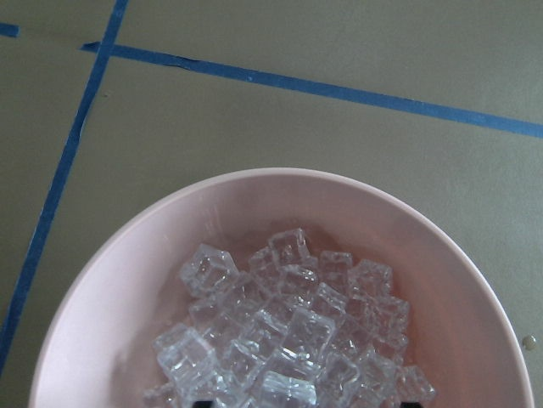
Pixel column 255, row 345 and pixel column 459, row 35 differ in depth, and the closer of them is pixel column 255, row 345.
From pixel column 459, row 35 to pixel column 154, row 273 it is 27.8 centimeters.
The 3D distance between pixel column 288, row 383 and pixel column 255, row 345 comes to 2.6 centimeters.
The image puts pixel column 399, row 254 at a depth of 20.3 centimeters.
